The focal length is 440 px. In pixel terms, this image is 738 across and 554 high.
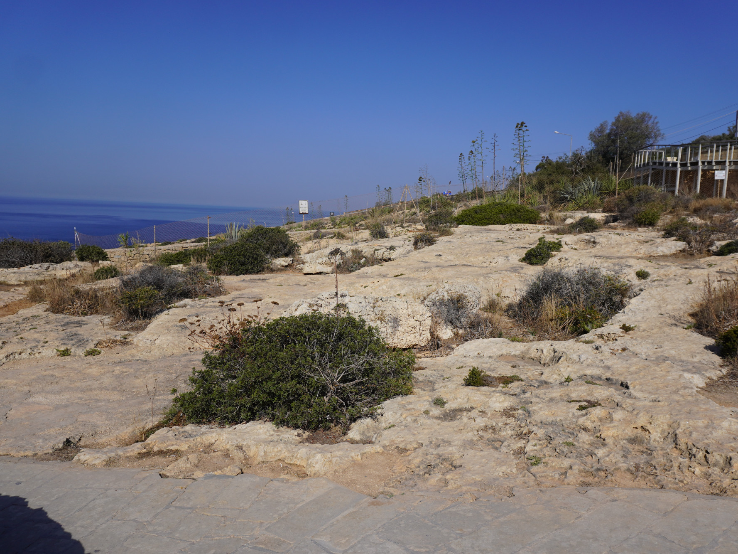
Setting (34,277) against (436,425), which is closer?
(436,425)

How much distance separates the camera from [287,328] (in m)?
5.36

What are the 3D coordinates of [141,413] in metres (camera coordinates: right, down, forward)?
(-2.77, 1.66, 5.44)

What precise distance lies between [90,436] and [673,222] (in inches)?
702

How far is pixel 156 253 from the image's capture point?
21.2m

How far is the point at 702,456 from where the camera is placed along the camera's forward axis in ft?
11.0

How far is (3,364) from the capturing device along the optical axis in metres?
7.30

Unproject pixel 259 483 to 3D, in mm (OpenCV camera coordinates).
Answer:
(-868, 1649, 3527)

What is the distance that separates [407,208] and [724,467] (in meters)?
29.3

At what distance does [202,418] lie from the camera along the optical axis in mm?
5054

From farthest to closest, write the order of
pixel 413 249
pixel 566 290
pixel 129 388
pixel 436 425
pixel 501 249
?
pixel 413 249, pixel 501 249, pixel 566 290, pixel 129 388, pixel 436 425

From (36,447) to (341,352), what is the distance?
3.27 m

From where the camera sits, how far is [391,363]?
5322 mm

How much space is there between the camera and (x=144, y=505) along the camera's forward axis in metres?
3.29

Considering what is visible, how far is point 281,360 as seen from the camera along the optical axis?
4.84 meters

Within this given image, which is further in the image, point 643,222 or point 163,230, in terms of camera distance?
point 163,230

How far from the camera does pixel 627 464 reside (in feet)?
11.2

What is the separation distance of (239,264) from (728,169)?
2516 centimetres

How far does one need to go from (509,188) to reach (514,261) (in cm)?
2022

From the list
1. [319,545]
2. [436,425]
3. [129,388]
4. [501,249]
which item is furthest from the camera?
[501,249]

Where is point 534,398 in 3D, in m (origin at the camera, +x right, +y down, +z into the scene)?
(1.81, 1.33, 4.74)

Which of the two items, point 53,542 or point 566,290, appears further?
point 566,290

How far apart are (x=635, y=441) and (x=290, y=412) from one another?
129 inches
